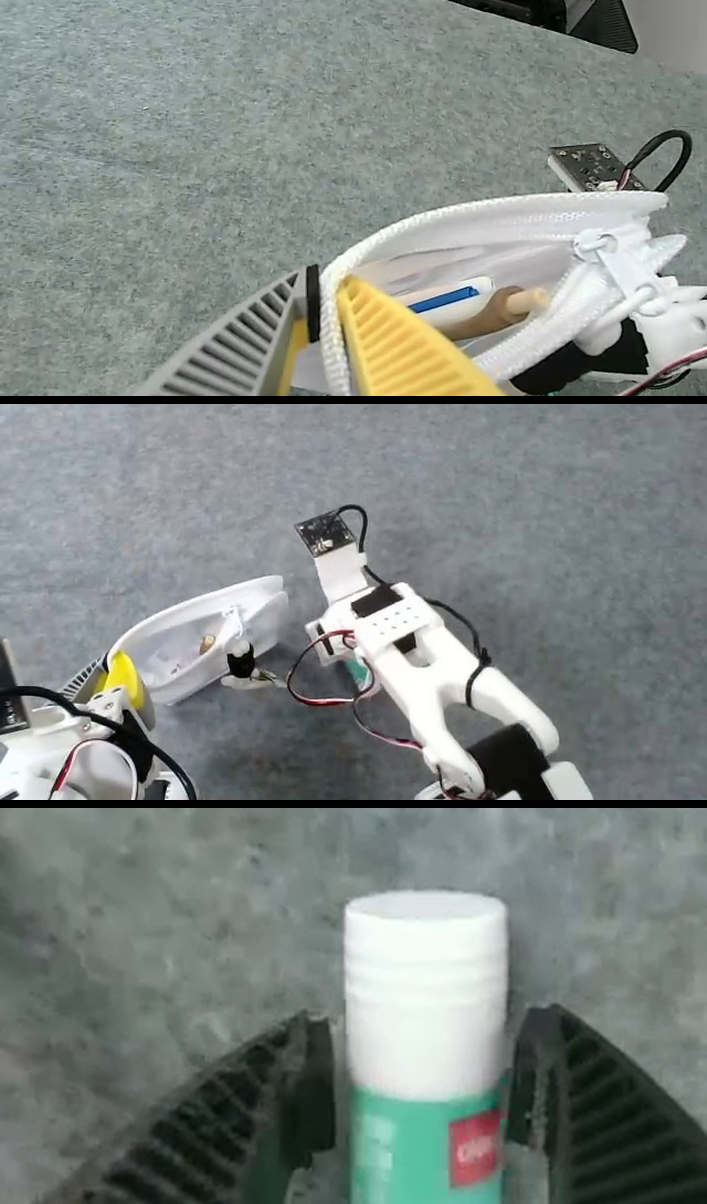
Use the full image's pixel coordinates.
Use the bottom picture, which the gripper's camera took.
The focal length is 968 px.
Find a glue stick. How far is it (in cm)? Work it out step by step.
Pixel: (426, 1143)
Opposite edges: (351, 1167), (502, 1167)
Apparent span = 502 − 351 = 151 px
Actual span ≈ 1.9 cm
Distance = focal length × actual span ÷ apparent span = 968 × 1.9 ÷ 151 = 12.2 cm
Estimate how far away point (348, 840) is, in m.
0.126
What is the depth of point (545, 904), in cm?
12.6
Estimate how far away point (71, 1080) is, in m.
0.135
